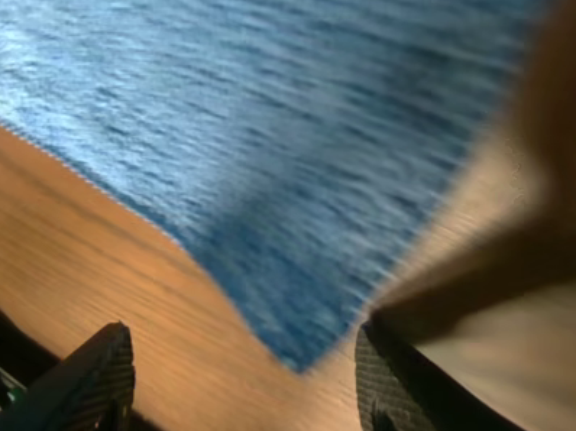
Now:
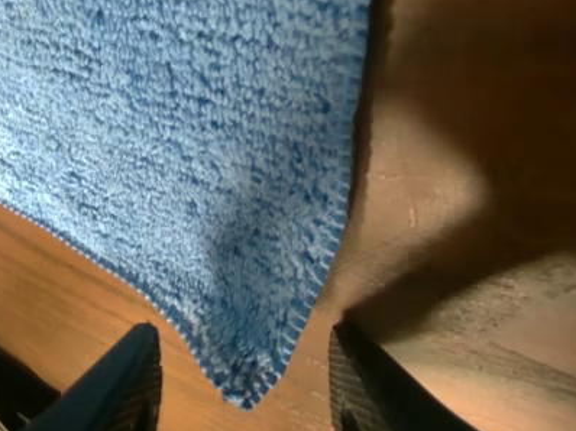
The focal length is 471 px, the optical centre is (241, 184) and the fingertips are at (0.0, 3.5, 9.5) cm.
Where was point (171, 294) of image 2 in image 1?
[205, 239]
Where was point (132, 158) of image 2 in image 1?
[186, 70]
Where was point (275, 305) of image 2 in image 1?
[343, 258]
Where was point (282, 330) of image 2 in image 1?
[347, 288]
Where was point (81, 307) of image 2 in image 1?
[82, 252]
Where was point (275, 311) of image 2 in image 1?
[343, 264]
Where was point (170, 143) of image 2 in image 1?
[243, 50]
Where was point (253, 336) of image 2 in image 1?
[314, 290]
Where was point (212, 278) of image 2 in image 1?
[260, 223]
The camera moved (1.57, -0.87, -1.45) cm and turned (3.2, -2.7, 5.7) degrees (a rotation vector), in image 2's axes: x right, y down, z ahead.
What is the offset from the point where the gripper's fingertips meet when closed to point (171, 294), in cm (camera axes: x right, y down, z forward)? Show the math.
In image 1: (205, 239)
Lens distortion: small
Corrected for the turn = (205, 239) rotated by (-3.2, 2.7, -5.7) degrees = (234, 268)
Parallax in x = 234 - 171 = 63 px
Pixels from centre = 234 - 241 = -7 px
Depth = (focal length * move right - pixels from centre * move ahead) / parallax = (471 * 1.57 - (-7) * (-1.45)) / 63 = (739.47 - 10.15) / 63 = 729.32 / 63 = 11.6 cm
Right of the camera = (x - centre x) * depth / focal length = (171 - 241) * 11.6 / 471 = -1.7 cm
Down from the camera = (y - centre y) * depth / focal length = (294 - 184) * 11.6 / 471 = 2.7 cm
Offset = (right, down, depth) - fingertips = (-1.7, 2.7, 11.6) - (0.0, 3.5, 9.5) = (-1.7, -0.8, 2.1) cm
Between the fingers? no
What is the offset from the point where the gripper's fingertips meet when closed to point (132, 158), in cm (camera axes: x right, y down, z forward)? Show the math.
In image 1: (186, 70)
Lens distortion: small
Corrected for the turn = (186, 70) rotated by (-3.2, 2.7, -5.7) degrees = (199, 103)
Parallax in x = 199 - 132 = 67 px
Pixels from centre = 199 - 241 = -42 px
Depth = (focal length * move right - pixels from centre * move ahead) / parallax = (471 * 1.57 - (-42) * (-1.45)) / 67 = (739.47 - 60.9) / 67 = 678.57 / 67 = 10.1 cm
Right of the camera = (x - centre x) * depth / focal length = (132 - 241) * 10.1 / 471 = -2.3 cm
Down from the camera = (y - centre y) * depth / focal length = (158 - 184) * 10.1 / 471 = -0.6 cm
Offset = (right, down, depth) - fingertips = (-2.3, -0.6, 10.1) - (0.0, 3.5, 9.5) = (-2.3, -4.1, 0.6) cm
Between the fingers? no
